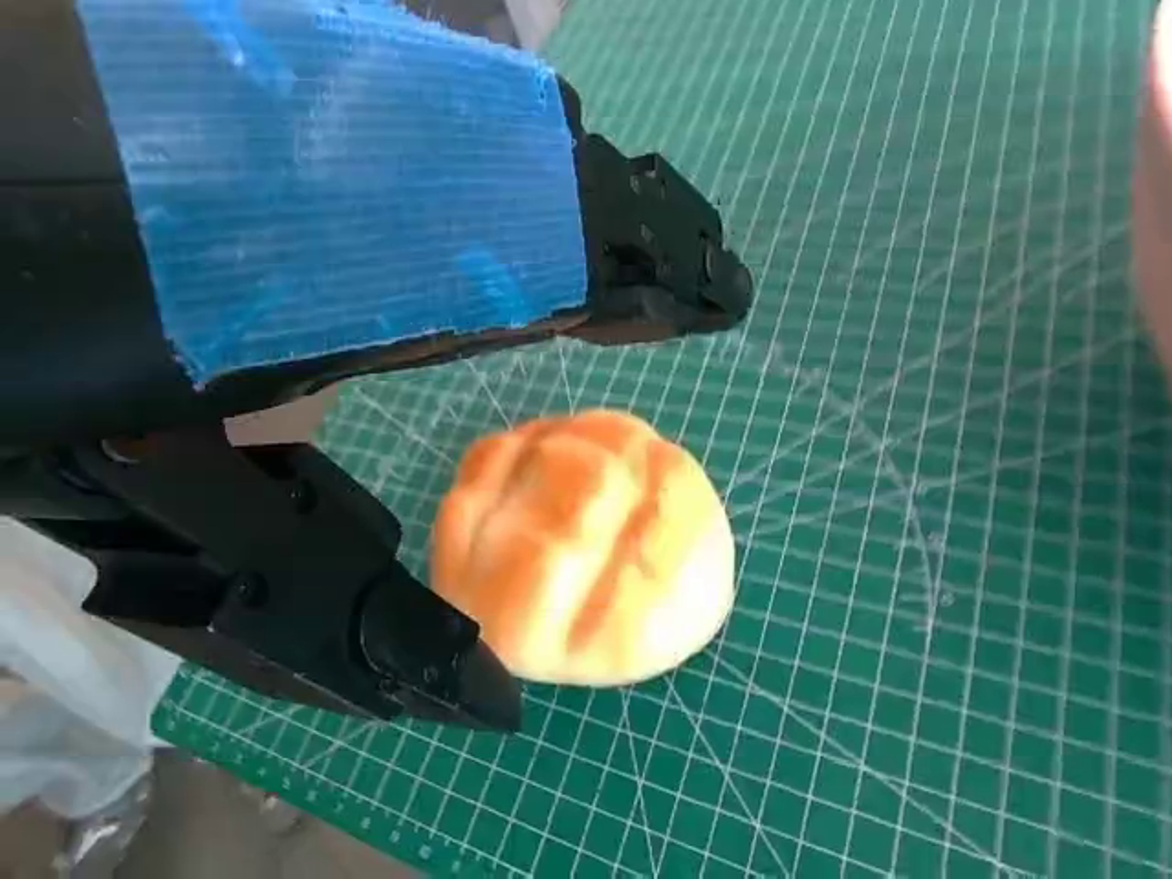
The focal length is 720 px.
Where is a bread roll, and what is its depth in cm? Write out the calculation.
Pixel: (586, 544)
Edges: (431, 548), (733, 548)
Size in pixels = 733 - 431 = 302 px
Physical size ≈ 7.6 cm
Distance from the camera = focal length · physical size / size in pixels = 720 · 7.6 / 302 = 18.1 cm
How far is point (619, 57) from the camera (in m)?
0.333
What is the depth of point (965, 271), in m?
0.222
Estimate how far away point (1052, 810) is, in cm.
15.0
